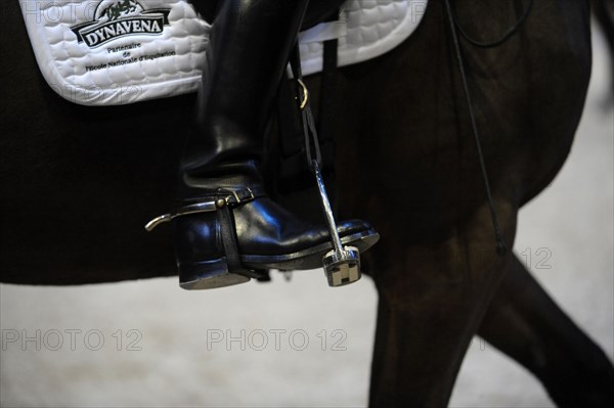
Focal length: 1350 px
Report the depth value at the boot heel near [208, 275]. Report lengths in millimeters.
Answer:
1805 mm
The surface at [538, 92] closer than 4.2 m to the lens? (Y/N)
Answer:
Y
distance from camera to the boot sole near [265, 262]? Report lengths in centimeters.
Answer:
179.3 cm
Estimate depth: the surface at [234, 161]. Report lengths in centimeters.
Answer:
181.5 cm
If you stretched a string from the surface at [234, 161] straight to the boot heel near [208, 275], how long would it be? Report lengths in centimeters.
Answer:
15.8 cm
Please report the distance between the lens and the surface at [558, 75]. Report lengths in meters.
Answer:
1.988 m
